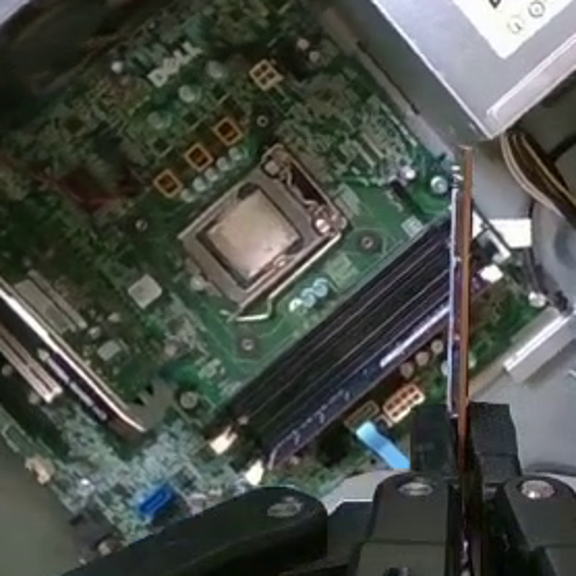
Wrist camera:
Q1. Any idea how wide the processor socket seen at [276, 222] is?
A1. 6.8 centimetres.

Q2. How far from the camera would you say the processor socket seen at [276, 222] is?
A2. 38.1 centimetres.

